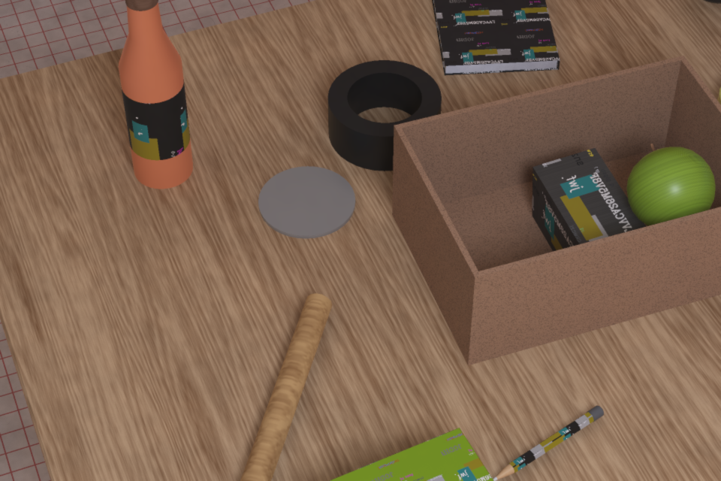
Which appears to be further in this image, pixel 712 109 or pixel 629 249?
pixel 712 109

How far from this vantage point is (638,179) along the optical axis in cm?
141.5

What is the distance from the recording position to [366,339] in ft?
4.750

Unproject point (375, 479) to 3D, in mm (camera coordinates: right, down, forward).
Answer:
(12, 190, 1253)

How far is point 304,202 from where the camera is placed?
1.561 meters

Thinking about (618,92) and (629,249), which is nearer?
(629,249)

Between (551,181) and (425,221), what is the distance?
0.132m

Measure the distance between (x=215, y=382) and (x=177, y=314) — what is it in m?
0.089

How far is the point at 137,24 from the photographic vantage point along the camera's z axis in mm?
1445

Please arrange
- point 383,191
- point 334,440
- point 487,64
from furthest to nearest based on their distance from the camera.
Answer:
point 487,64 → point 383,191 → point 334,440

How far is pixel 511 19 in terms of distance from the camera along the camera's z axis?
68.40 inches

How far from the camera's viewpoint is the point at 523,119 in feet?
4.966

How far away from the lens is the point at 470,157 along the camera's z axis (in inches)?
60.09

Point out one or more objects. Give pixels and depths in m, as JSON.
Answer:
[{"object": "pencil", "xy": [550, 442], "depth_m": 1.357}]

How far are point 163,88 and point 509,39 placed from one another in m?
0.423

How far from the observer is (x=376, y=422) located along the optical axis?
54.50 inches

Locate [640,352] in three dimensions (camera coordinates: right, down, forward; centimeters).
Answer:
(25.5, 10.2, 143.7)

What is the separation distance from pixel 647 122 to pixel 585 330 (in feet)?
0.825
